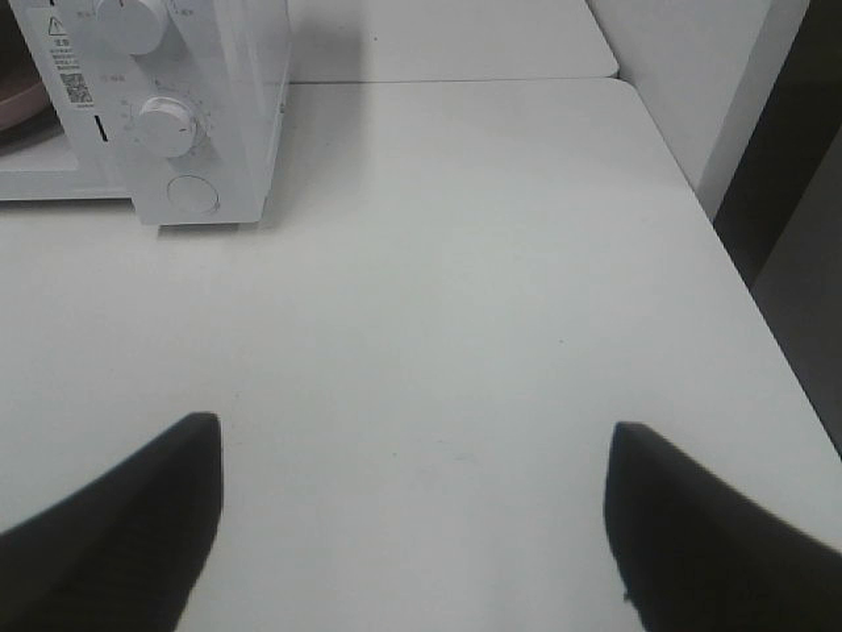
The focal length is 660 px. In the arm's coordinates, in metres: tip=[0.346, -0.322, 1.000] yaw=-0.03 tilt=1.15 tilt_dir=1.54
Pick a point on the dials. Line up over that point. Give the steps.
Dials: pixel (169, 124)
Spot straight below the gripper: below the picture
Offset right in the picture ~ -0.156 m
Offset up in the picture ~ 0.314 m
Picture right, in the arm's axes = (cos(yaw), sin(yaw)) = (cos(-0.03), sin(-0.03)) = (1.000, -0.030)
Picture up, in the arm's axes = (-sin(yaw), cos(yaw)) = (0.030, 1.000)
Move = offset right * picture right + offset up * picture up = -0.156 * (1.000, -0.030) + 0.314 * (0.030, 1.000) = (-0.147, 0.319) m
Goal = tip + move = (0.346, -0.322) + (-0.147, 0.319) = (0.199, -0.003) m
Length of the move = sqrt((-0.147)**2 + 0.319**2) = 0.351 m
Lined up already (within 0.02 m)? 0.351 >= 0.02, so no
